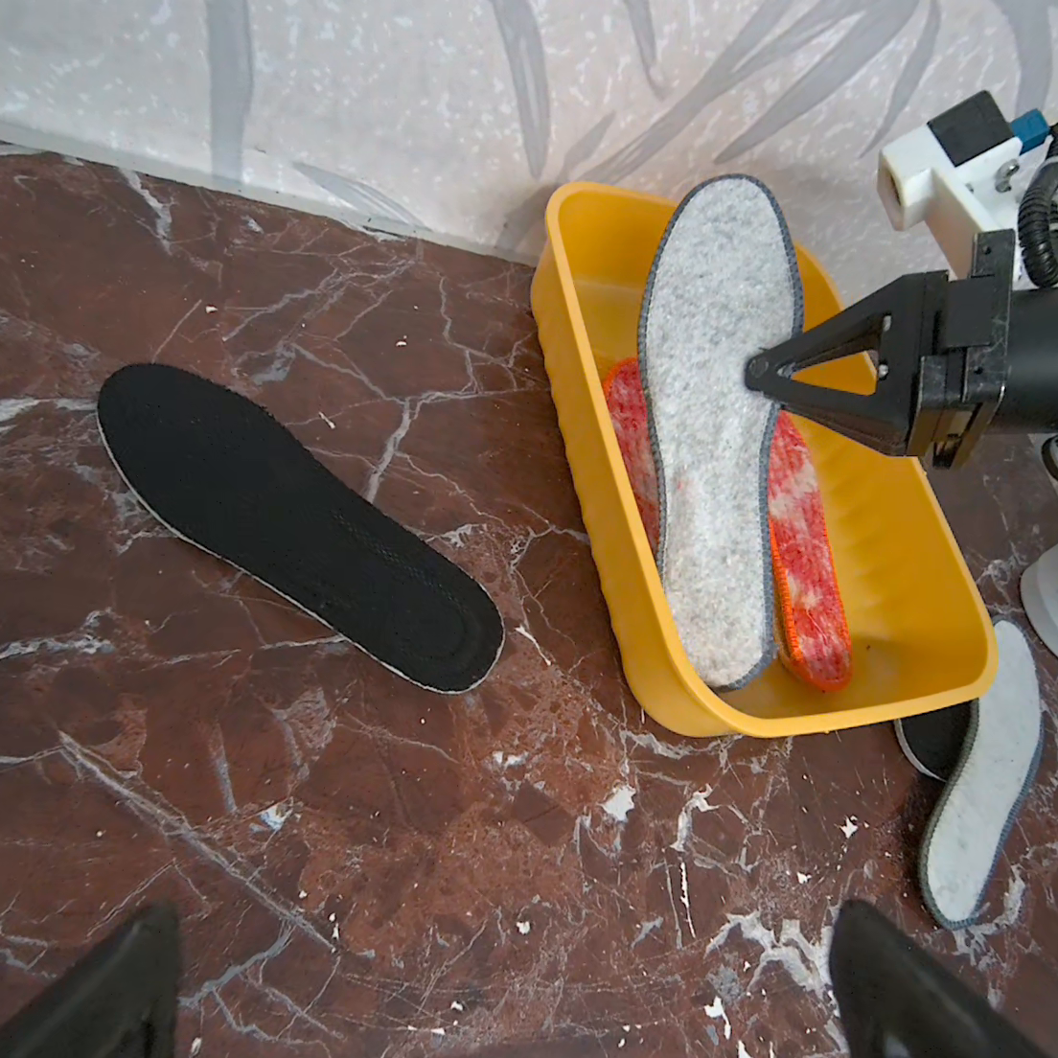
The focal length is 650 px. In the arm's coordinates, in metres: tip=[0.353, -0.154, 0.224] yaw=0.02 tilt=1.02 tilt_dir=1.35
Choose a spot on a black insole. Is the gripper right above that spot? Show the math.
Black insole: pixel (929, 743)
Spot straight below the gripper: (323, 947)
Offset right in the picture ≈ 0.378 m
Offset up in the picture ≈ 0.112 m
Picture right, in the arm's axes = (cos(yaw), sin(yaw)) = (cos(0.02), sin(0.02)) = (1.000, 0.020)
Picture up, in the arm's axes = (-sin(yaw), cos(yaw)) = (-0.020, 1.000)
Move = offset right × picture right + offset up × picture up = 0.378 × (1.000, 0.020) + 0.112 × (-0.020, 1.000) = (0.376, 0.120) m
New position = tip + move = (0.353, -0.154) + (0.376, 0.120) = (0.729, -0.034) m
Distance to move = √(0.376² + 0.120²) = 0.395 m
Lined up (within 0.02 m)? 0.395 ≥ 0.02, so no
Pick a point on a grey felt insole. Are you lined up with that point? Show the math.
Grey felt insole: pixel (708, 448)
Spot straight below the gripper: (323, 947)
Offset right in the picture ≈ 0.153 m
Offset up in the picture ≈ 0.212 m
Picture right, in the arm's axes = (cos(yaw), sin(yaw)) = (cos(0.02), sin(0.02)) = (1.000, 0.020)
Picture up, in the arm's axes = (-sin(yaw), cos(yaw)) = (-0.020, 1.000)
Move = offset right × picture right + offset up × picture up = 0.153 × (1.000, 0.020) + 0.212 × (-0.020, 1.000) = (0.149, 0.215) m
New position = tip + move = (0.353, -0.154) + (0.149, 0.215) = (0.502, 0.061) m
Distance to move = √(0.149² + 0.215²) = 0.262 m
Lined up (within 0.02 m)? 0.262 ≥ 0.02, so no
